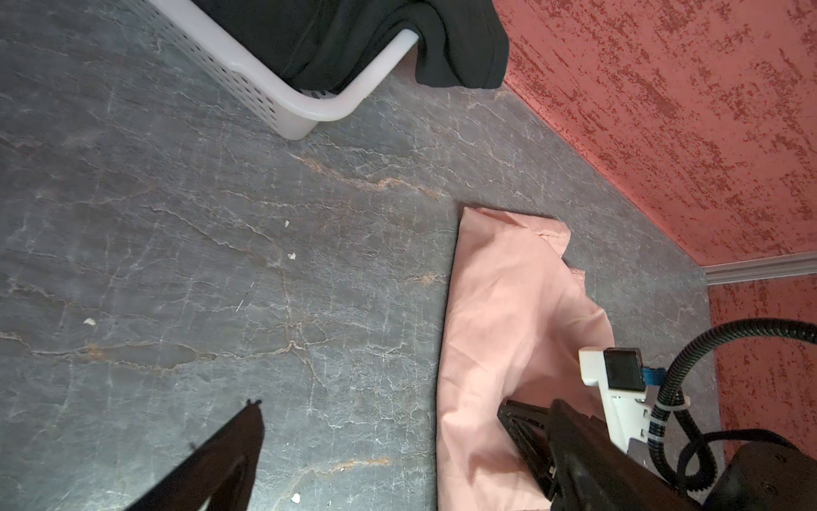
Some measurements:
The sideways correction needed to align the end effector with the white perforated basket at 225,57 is ten centimetres left.
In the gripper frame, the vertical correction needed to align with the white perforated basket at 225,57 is eleven centimetres up.
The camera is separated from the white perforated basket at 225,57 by seventeen centimetres.
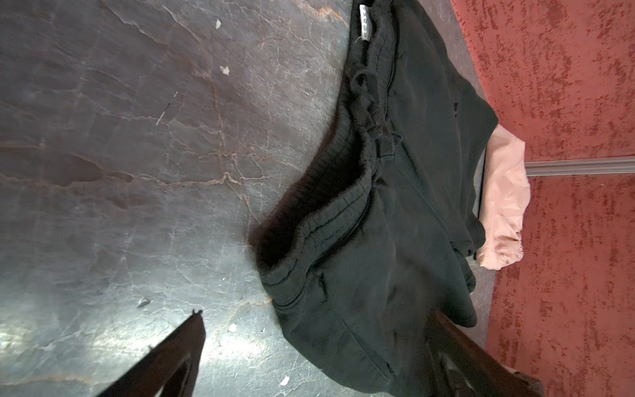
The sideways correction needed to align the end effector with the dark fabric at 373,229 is six centimetres right.
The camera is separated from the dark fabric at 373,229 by twenty-two centimetres.
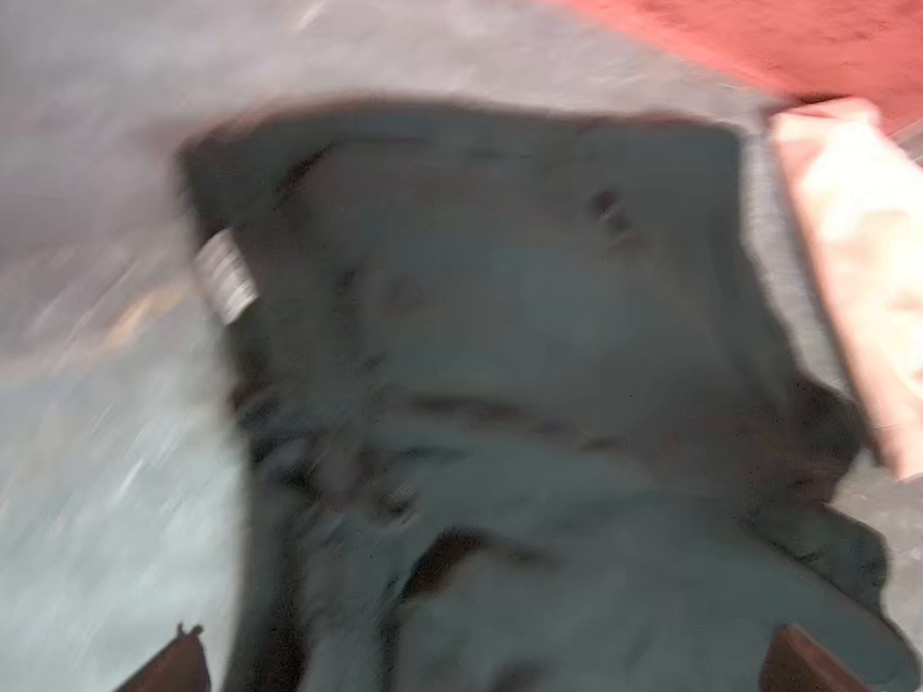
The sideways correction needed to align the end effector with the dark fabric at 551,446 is four centimetres right.
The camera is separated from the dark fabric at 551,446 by thirty-two centimetres.
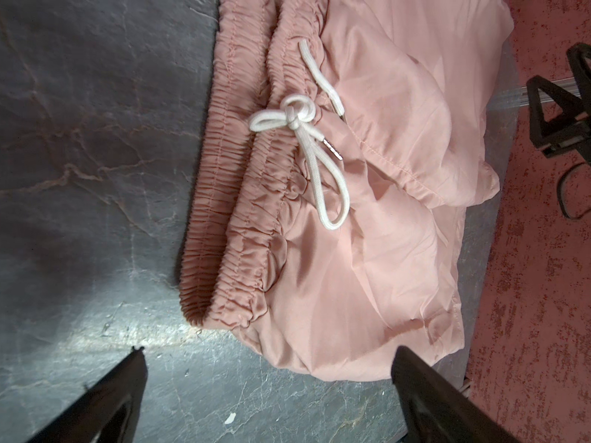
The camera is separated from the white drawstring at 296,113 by fourteen centimetres.
